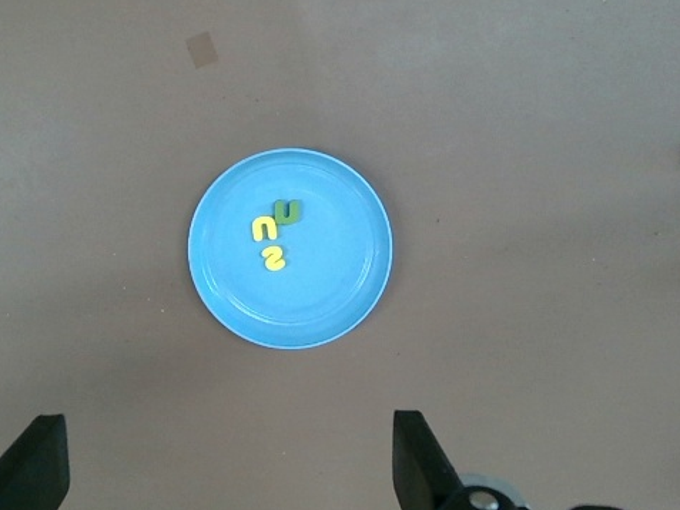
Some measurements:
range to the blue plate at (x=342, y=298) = 556 millimeters
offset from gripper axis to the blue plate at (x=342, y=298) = Right 85 millimeters / down 54 millimeters
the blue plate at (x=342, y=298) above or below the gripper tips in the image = Above
